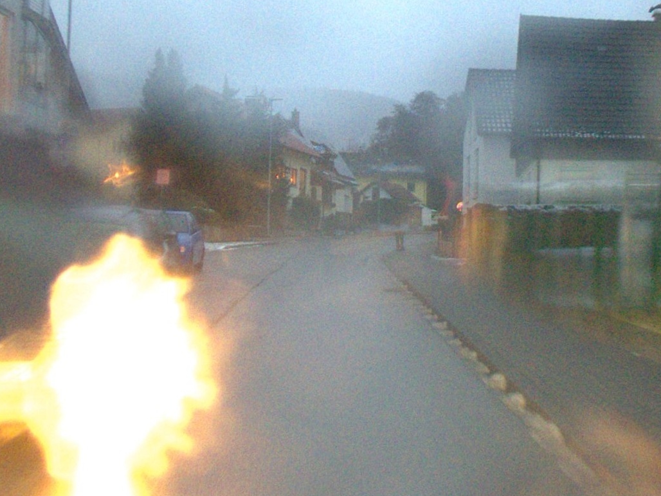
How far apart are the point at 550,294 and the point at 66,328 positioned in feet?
38.6

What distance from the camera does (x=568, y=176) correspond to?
37831 mm

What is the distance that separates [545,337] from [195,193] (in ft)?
114

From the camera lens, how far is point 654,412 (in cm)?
725

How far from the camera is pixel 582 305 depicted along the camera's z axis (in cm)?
1544

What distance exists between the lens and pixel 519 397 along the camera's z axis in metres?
8.14

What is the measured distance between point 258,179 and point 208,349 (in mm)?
53512

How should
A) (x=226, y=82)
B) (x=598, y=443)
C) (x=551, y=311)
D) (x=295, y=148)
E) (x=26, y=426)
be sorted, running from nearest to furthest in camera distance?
(x=598, y=443) < (x=26, y=426) < (x=551, y=311) < (x=226, y=82) < (x=295, y=148)

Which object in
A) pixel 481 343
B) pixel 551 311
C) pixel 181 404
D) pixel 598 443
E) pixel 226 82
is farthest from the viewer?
pixel 226 82

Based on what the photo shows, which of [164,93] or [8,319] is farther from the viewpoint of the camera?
[164,93]

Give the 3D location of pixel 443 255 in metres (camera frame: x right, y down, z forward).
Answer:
(3.81, 0.22, 34.74)

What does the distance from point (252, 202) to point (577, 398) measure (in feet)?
185

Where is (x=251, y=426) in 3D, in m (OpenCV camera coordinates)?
(-0.55, 1.18, 7.32)

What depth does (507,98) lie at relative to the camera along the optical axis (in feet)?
163

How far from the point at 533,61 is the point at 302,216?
122ft

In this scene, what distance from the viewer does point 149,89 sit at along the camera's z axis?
5832cm

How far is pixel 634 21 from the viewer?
136ft

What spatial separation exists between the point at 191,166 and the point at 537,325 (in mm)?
40516

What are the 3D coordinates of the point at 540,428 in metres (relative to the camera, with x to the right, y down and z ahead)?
(1.47, 1.20, 7.26)

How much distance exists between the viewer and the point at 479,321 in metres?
13.2

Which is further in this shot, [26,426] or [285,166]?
[285,166]

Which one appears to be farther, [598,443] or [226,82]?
[226,82]

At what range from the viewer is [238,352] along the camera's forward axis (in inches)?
435
